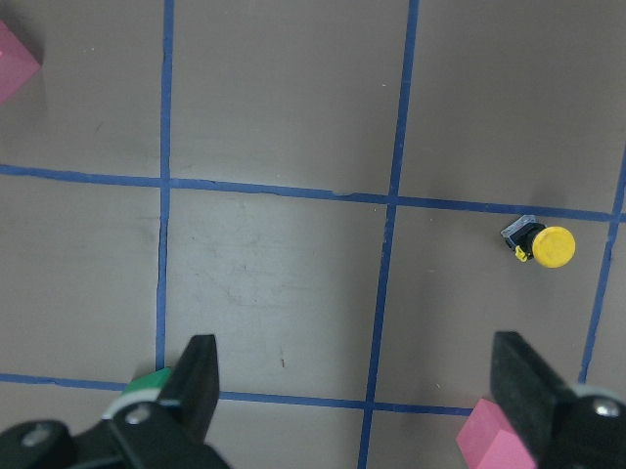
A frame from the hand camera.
Input: Camera-to-surface at 161,442 range, in inches?
Output: ~3.5 inches
Input: Now find how far the surface at 88,325 is from the surface at 20,336. Report lengths in inches.
Output: ~3.0 inches
Input: How much distance lies between the surface at 599,272 and the surface at 440,56, point to point, in inches?
Output: ~11.4 inches
Input: The surface at 599,272 is how far from the camera, in inches?
Output: ~19.6 inches
Input: Report the depth value at the surface at 88,325. Report lengths in inches.
Output: ~19.6 inches
Input: depth of the surface at 424,350
Report lengths in inches.
Output: ~20.0 inches
